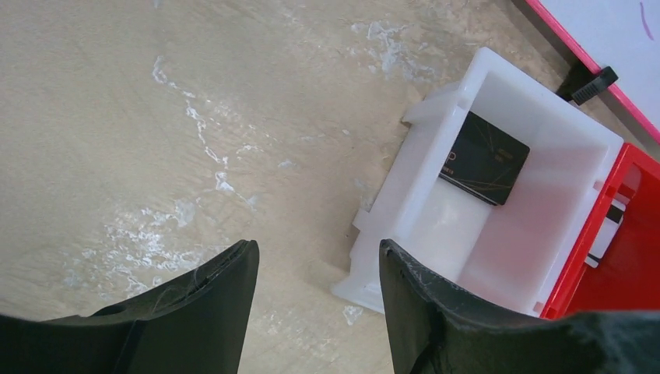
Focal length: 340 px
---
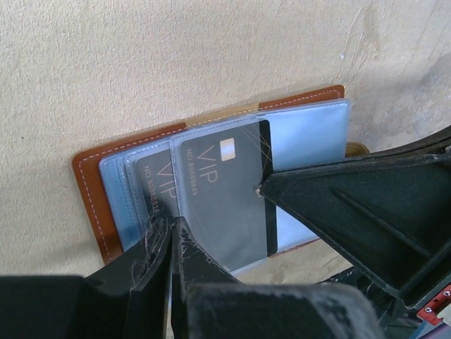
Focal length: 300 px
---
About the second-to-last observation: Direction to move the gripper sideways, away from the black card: left.
